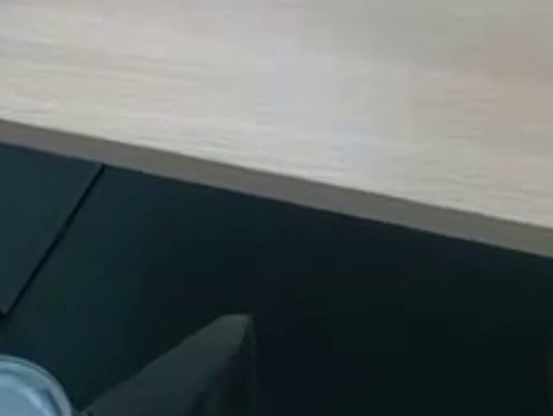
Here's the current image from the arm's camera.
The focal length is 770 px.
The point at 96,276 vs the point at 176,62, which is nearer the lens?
The point at 176,62 is closest.
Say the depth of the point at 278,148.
Roughly 21.0 cm.
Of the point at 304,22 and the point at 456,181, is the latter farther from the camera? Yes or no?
No.
